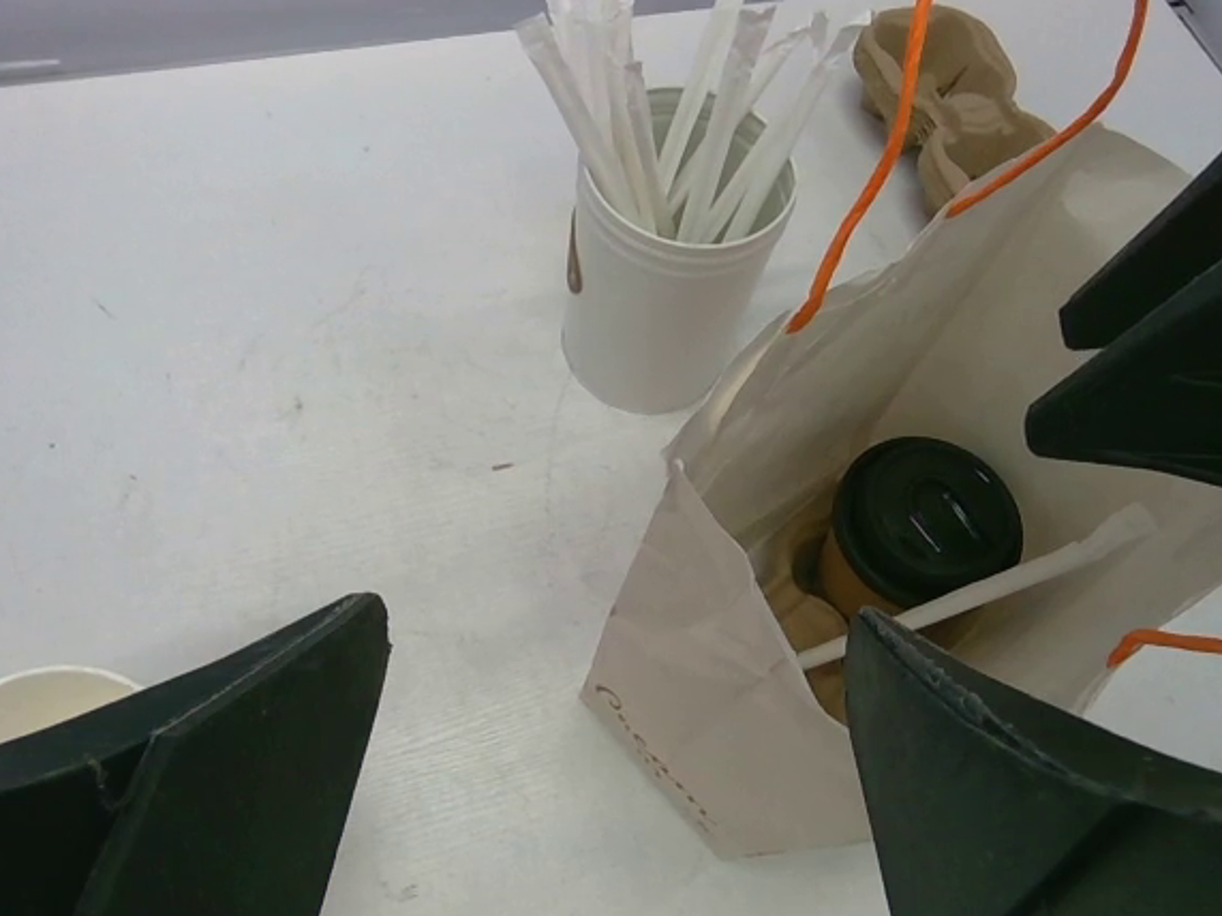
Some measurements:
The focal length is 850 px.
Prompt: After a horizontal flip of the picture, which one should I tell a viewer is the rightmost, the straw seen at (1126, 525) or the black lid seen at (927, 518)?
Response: The black lid.

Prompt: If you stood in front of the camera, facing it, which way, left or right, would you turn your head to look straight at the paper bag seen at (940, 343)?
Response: Left.

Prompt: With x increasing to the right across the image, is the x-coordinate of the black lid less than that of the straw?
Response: Yes.

